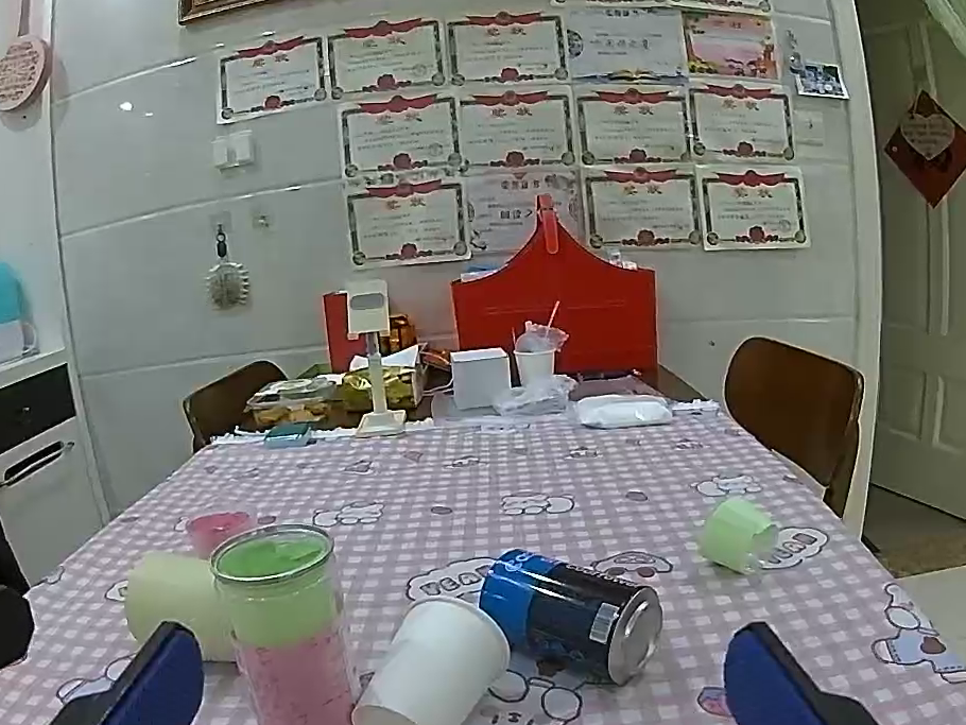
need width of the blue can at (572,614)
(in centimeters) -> 5.8
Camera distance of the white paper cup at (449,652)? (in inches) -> 14.3
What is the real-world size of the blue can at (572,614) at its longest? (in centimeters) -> 12.2
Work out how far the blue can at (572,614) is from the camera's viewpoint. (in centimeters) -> 39.6
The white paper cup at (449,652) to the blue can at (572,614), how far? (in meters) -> 0.084
